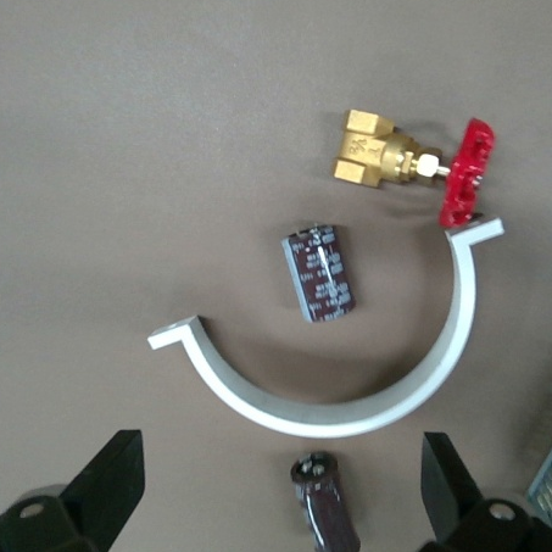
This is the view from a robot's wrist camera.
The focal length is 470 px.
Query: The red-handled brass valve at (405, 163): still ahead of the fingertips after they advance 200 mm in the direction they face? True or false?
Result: False
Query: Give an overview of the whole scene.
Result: A brass valve with a red handwheel, a white semicircular bracket and two dark brown cylindrical parts rest on a plain greyish-brown surface. Two black gripper fingers reach in from the bottom corners, and part of another object shows at the right edge.
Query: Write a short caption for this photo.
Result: A brass valve, a curved white bracket and two dark cylinders lie on a plain surface in front of a gripper.
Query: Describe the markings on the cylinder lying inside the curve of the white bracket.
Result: Its dark brown wrapper has rows of small pale printing and a light stripe along one side.
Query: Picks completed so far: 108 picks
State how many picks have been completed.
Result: 108 picks
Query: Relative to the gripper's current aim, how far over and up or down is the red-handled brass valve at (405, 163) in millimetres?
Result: Right by 55 mm; up by 112 mm
